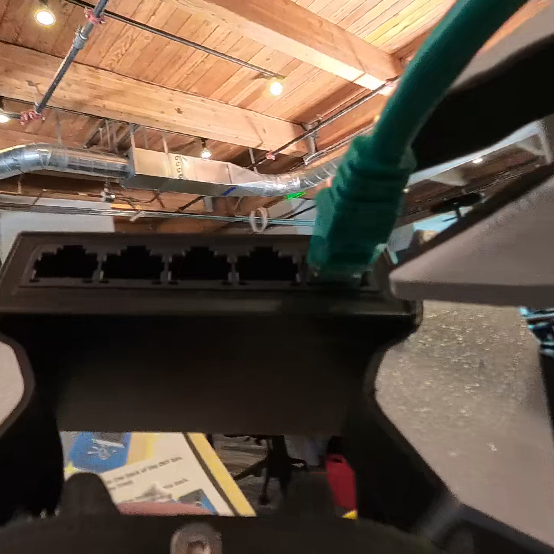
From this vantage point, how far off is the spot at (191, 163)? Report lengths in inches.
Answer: about 158.5 in
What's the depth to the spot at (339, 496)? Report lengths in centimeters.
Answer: about 276.0 cm
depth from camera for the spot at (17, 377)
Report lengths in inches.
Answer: about 2.7 in
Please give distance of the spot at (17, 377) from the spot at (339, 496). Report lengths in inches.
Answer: about 118.3 in
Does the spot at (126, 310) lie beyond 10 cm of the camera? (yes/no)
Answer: no
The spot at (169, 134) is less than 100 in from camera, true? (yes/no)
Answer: no
